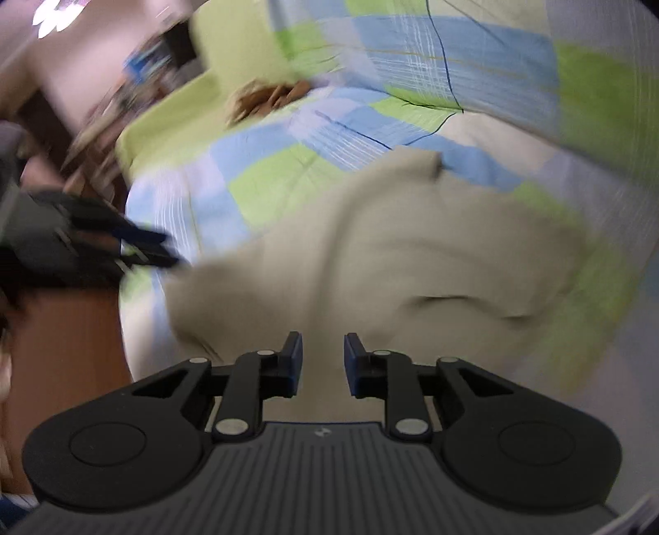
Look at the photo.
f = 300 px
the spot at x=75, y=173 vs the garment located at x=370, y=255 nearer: the garment located at x=370, y=255
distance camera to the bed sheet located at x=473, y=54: 29.9 cm
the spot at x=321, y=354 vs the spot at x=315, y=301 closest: the spot at x=321, y=354
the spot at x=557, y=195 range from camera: 24.2 cm
